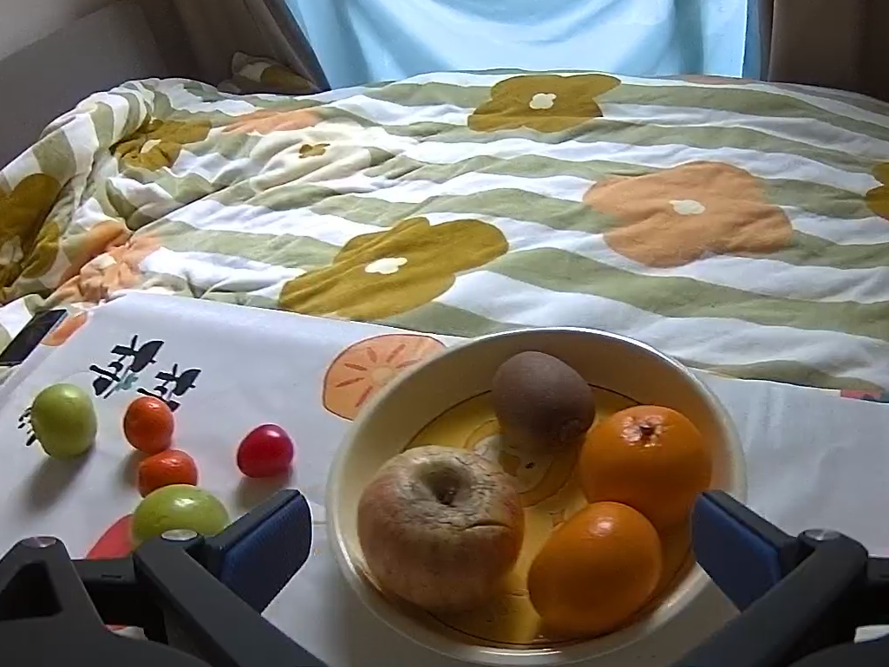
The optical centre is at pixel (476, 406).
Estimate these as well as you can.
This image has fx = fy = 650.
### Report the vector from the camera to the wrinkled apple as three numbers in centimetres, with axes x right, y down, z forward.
[-2.1, 7.1, 24.2]

